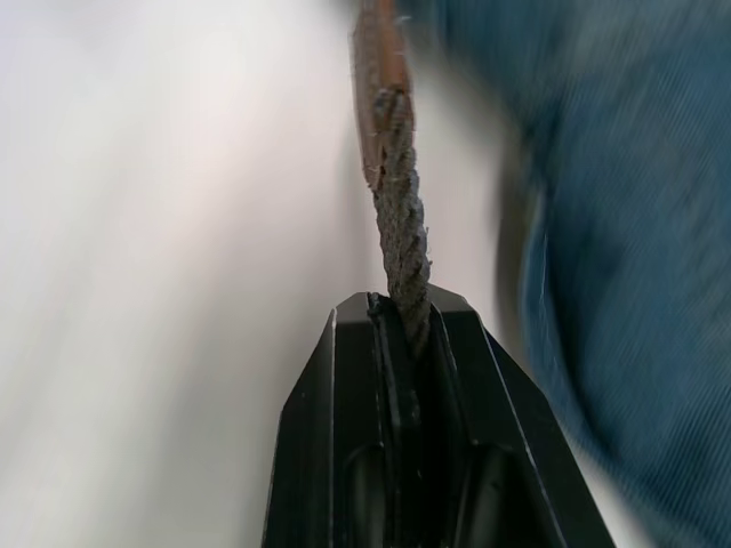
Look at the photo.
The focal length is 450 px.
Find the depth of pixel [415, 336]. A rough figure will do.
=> around 71 millimeters
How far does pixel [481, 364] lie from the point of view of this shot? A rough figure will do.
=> around 63 millimeters
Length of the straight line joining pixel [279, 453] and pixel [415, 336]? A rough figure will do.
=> around 27 millimeters
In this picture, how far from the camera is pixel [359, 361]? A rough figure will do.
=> around 64 millimeters
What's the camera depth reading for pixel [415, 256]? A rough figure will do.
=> around 71 millimeters
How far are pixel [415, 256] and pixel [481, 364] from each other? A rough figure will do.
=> around 19 millimeters
